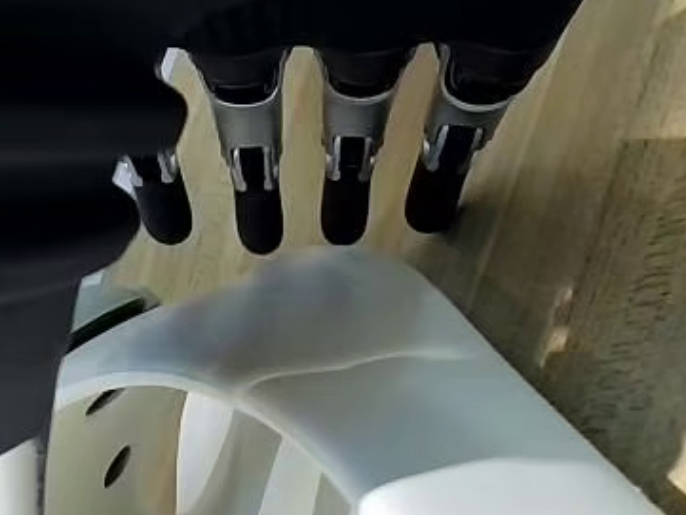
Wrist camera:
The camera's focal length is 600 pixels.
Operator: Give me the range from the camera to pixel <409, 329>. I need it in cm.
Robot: Maybe 11.3 centimeters.
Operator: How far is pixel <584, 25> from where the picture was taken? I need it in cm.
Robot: The camera is 14.5 centimeters from pixel <584, 25>.
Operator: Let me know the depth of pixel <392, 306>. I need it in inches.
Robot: It's roughly 4.7 inches from the lens.
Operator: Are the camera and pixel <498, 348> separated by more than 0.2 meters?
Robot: no
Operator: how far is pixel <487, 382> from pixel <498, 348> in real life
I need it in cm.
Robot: Estimated: 4.0 centimeters.
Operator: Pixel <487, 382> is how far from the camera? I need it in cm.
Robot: The depth is 10.1 centimeters.
